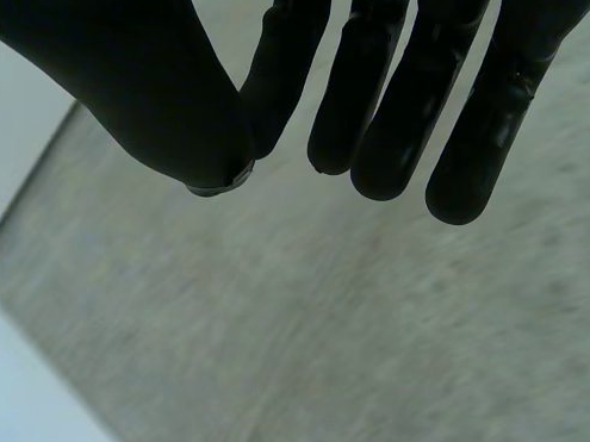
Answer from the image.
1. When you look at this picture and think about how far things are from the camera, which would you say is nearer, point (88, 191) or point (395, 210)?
Point (395, 210)
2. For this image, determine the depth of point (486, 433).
16.3 inches
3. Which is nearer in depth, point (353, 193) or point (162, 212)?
Point (353, 193)
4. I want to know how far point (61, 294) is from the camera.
28.0 inches
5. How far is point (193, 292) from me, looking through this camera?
23.7 inches
